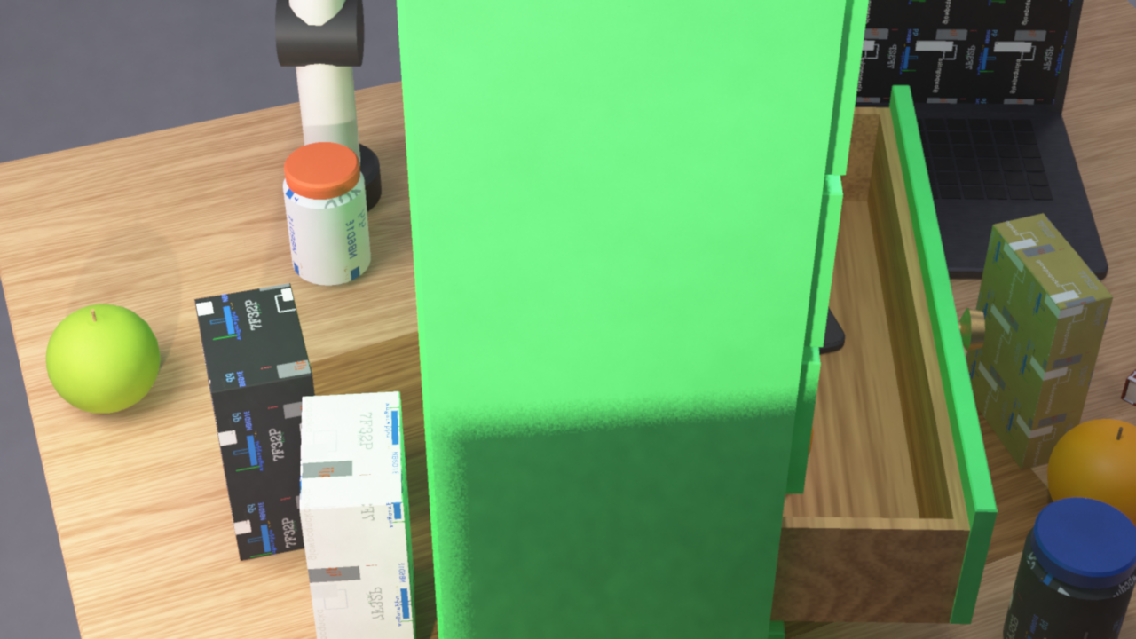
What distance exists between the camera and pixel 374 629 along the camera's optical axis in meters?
1.17

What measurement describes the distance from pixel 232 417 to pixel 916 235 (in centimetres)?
45.5

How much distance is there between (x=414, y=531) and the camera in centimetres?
130.2

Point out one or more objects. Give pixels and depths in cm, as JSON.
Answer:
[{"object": "jar", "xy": [1074, 573], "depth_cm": 113.8}]

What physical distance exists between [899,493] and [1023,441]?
204mm

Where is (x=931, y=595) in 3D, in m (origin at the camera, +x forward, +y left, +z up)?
(1.080, -0.209, -0.159)

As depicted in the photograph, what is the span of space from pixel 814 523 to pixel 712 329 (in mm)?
174

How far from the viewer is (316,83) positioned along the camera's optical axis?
4.835 ft

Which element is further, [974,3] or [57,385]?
[974,3]

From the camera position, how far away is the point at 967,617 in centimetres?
109.0

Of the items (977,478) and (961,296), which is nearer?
(977,478)

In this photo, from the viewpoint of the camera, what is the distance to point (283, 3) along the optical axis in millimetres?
1441

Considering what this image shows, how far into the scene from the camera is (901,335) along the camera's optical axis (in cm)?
122.8

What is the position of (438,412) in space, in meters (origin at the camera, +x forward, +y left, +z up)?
(0.968, 0.066, -0.048)

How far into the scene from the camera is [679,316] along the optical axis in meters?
0.92

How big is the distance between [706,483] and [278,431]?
0.33 meters

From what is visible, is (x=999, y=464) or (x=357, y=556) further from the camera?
(x=999, y=464)

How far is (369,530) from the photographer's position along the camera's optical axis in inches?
43.62
